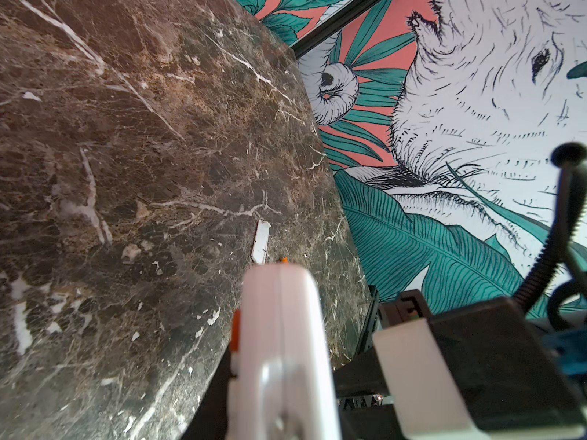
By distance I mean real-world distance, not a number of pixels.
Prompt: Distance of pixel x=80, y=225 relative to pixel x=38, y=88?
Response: 9.6 cm

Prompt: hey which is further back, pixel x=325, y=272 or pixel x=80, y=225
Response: pixel x=325, y=272

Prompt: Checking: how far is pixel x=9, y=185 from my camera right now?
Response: 13.1 cm

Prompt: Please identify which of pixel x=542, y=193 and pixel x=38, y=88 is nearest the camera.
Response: pixel x=38, y=88

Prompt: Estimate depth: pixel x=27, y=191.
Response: 13.8 cm

